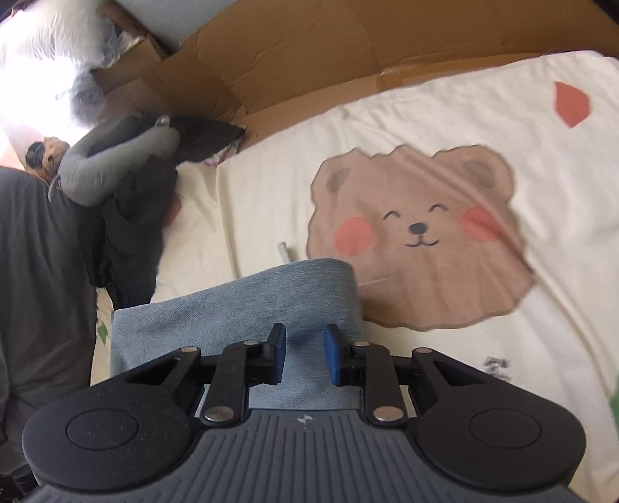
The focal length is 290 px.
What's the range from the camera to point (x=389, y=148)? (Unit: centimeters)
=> 27.7 cm
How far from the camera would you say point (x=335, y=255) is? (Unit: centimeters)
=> 25.7 cm
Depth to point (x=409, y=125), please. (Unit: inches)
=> 10.9 in
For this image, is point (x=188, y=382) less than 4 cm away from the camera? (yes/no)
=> no
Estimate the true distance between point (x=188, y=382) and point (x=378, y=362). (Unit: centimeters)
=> 5.7 cm
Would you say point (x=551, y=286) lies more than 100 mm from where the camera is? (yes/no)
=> yes
